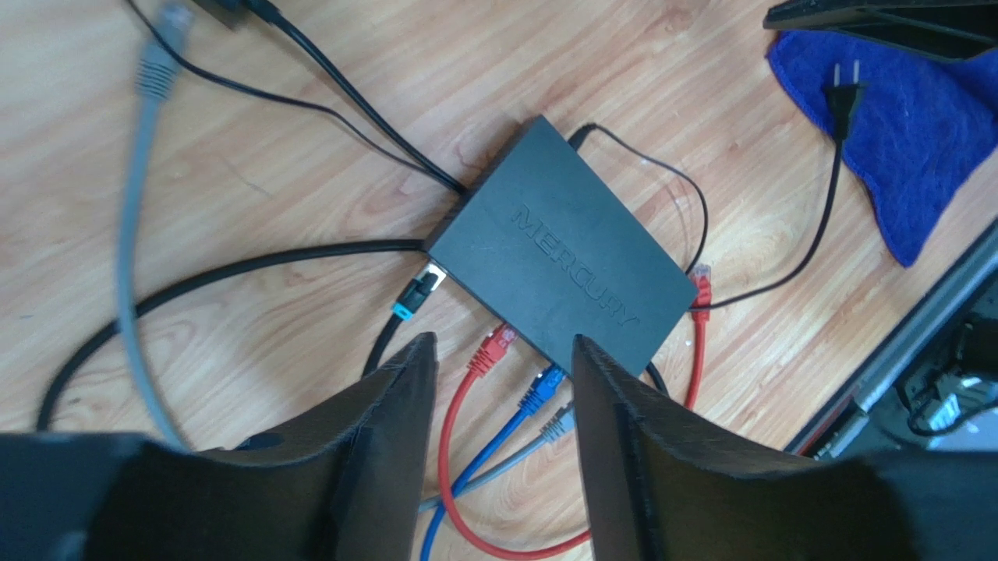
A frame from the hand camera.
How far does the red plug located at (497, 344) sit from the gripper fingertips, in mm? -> 144 millimeters.
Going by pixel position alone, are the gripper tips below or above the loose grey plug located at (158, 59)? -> Below.
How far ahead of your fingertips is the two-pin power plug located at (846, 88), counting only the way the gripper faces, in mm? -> 287 millimeters.
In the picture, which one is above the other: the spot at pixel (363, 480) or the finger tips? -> The finger tips.
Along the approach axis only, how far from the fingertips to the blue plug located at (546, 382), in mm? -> 72 millimeters.
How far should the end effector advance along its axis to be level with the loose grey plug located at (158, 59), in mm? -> 139 millimeters.
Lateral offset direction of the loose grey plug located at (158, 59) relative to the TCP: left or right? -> Left.
